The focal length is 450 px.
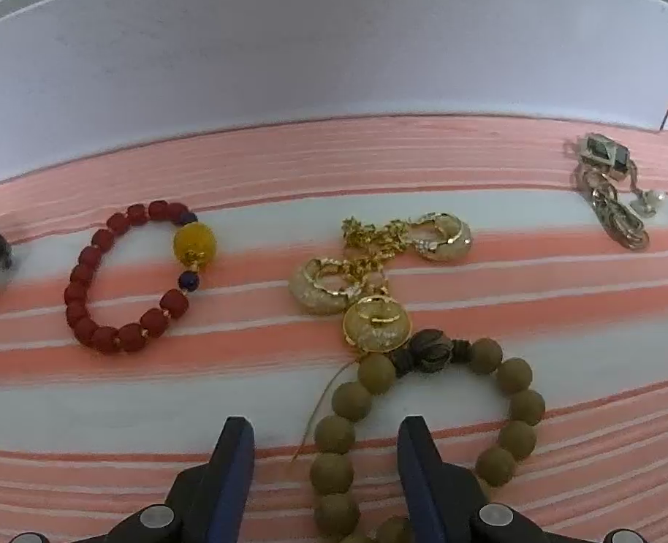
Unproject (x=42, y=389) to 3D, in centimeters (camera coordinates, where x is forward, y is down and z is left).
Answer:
(13.0, 3.9, 10.2)

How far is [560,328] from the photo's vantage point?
146mm

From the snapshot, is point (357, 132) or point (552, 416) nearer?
point (552, 416)

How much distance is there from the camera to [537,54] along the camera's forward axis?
0.705 feet

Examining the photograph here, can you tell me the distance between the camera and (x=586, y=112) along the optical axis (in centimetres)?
24.5

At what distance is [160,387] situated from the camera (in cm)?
13.2

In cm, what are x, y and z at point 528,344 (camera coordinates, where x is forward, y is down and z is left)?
(14.2, 2.4, -6.6)

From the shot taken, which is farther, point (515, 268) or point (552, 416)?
point (515, 268)

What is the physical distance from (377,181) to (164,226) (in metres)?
0.095

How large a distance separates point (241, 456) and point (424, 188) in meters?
0.139

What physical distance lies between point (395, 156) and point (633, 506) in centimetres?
17.8

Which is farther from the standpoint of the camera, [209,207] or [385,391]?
[209,207]

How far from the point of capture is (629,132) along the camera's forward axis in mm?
248

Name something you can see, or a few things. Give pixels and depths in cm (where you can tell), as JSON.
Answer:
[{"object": "long white box", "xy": [296, 80], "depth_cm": 21.7}, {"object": "brown wooden bead bracelet", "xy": [515, 395]}, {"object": "red bead bracelet", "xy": [92, 286]}]

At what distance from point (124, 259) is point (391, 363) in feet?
0.374

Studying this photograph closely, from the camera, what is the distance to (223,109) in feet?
0.731

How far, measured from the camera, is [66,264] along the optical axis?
169 mm

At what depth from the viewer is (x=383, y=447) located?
0.120m
